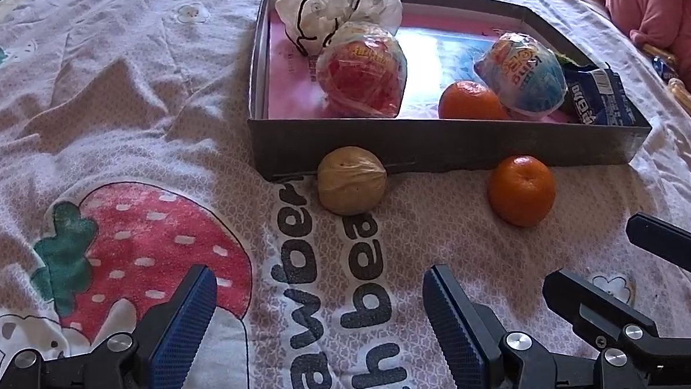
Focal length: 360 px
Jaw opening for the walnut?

~3.2 centimeters

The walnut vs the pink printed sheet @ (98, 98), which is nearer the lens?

the walnut

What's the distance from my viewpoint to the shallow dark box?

~18.3 centimeters

